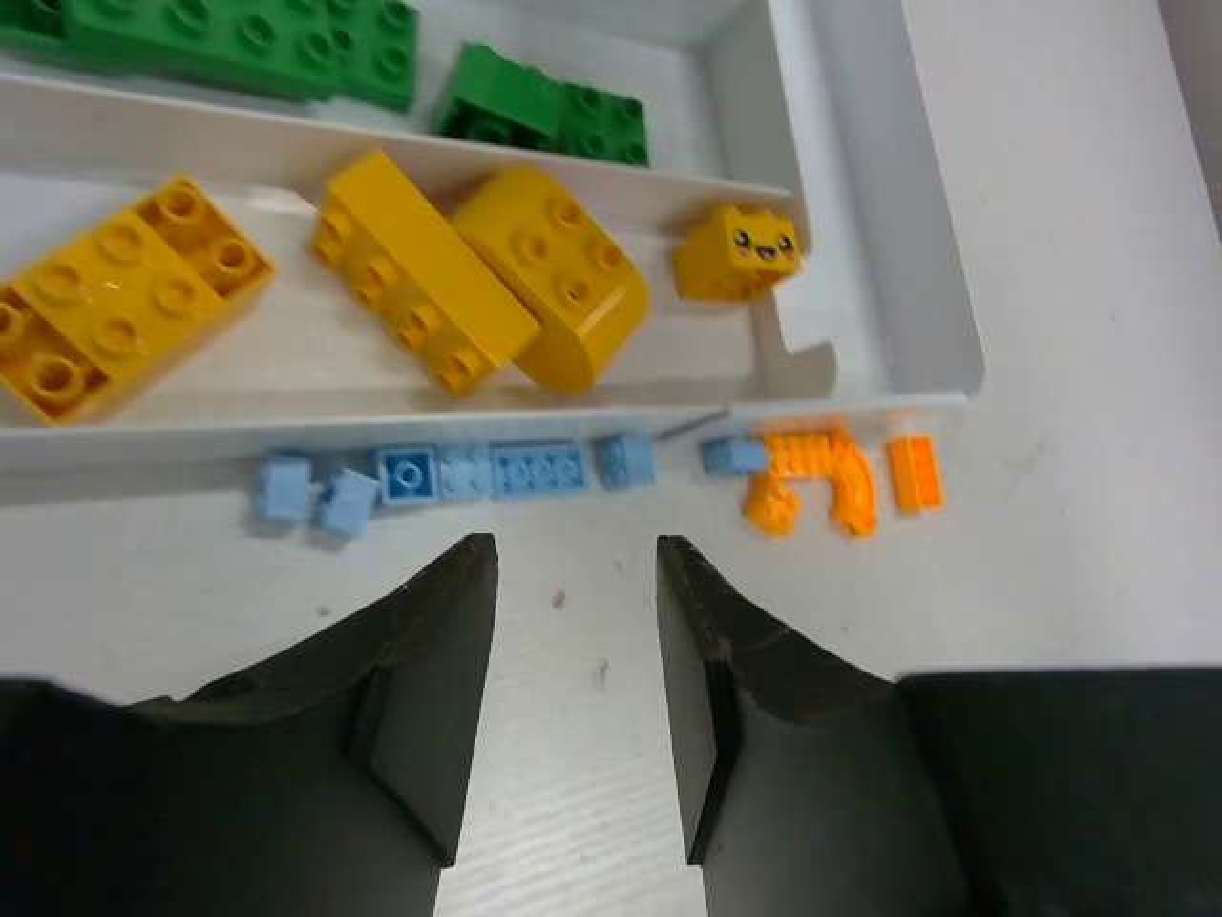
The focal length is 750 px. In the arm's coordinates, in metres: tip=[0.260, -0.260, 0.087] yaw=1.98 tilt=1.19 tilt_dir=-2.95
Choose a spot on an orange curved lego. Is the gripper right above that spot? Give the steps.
Orange curved lego: pixel (854, 497)
Going straight down, the gripper lands at: (461, 585)
Gap right in the image ≈ 0.158 m
Gap up in the image ≈ 0.042 m
Image right, in the arm's axes = (cos(yaw), sin(yaw)) = (cos(1.98), sin(1.98)) = (-0.398, 0.917)
Image up, in the arm's axes = (-sin(yaw), cos(yaw)) = (-0.917, -0.398)
Move = gap right × image right + gap up × image up = 0.158 × (-0.398, 0.917) + 0.042 × (-0.917, -0.398) = (-0.101, 0.128) m
New position = tip + move = (0.260, -0.260) + (-0.101, 0.128) = (0.159, -0.132) m
Length of the move = √((-0.101)² + 0.128²) = 0.163 m
Lined up (within 0.02 m)? 0.163 ≥ 0.02, so no
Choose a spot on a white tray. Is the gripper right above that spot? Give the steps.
White tray: pixel (804, 362)
Going straight down, the gripper lands at: (461, 585)
Gap right in the image ≈ 0.114 m
Gap up in the image ≈ 0.082 m
Image right, in the arm's axes = (cos(yaw), sin(yaw)) = (cos(1.98), sin(1.98)) = (-0.398, 0.917)
Image up, in the arm's axes = (-sin(yaw), cos(yaw)) = (-0.917, -0.398)
Move = gap right × image right + gap up × image up = 0.114 × (-0.398, 0.917) + 0.082 × (-0.917, -0.398) = (-0.121, 0.072) m
New position = tip + move = (0.260, -0.260) + (-0.121, 0.072) = (0.139, -0.188) m
Length of the move = √((-0.121)² + 0.072²) = 0.141 m
Lined up (within 0.02 m)? 0.141 ≥ 0.02, so no
